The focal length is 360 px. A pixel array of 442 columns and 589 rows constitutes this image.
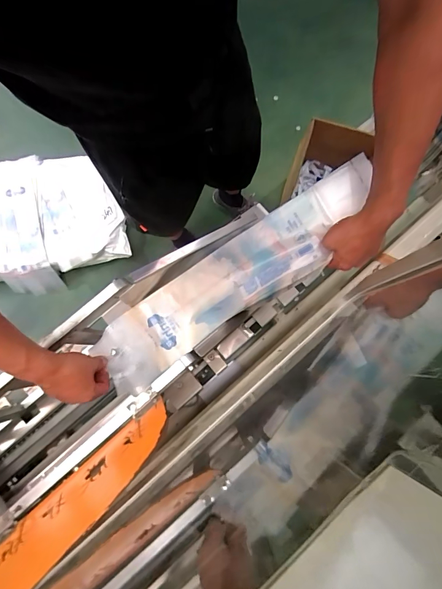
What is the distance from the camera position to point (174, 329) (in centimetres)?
66.1

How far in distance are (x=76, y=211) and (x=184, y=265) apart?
0.781m

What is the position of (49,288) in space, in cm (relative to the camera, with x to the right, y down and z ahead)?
(-66.8, -2.5, 138.2)

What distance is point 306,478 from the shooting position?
67.2cm

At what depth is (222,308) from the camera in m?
0.644

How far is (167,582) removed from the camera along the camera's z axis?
71.4cm

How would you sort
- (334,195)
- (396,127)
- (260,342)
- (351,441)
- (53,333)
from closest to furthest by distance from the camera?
(396,127) < (53,333) < (334,195) < (351,441) < (260,342)

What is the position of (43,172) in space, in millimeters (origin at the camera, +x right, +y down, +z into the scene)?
(-678, -469, 1360)

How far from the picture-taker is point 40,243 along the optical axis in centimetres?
130.0

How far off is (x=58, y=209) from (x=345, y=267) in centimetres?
115.1

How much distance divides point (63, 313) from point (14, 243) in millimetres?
344

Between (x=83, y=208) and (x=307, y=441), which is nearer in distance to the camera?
(x=307, y=441)

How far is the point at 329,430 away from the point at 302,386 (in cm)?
9.2

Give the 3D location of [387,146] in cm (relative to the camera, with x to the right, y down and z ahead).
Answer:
(20.0, -17.8, 42.9)

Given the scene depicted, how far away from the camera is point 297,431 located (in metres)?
0.634

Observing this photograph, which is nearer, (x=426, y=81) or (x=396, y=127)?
(x=426, y=81)

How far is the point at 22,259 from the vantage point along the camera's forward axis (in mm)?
1280

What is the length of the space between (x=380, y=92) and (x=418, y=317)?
1.071ft

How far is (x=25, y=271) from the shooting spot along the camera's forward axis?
128.1 cm

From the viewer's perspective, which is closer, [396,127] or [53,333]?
[396,127]

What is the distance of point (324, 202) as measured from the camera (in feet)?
1.874

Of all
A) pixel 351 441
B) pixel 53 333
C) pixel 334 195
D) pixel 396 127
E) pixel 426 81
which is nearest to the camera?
pixel 426 81

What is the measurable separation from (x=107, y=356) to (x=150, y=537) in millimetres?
272
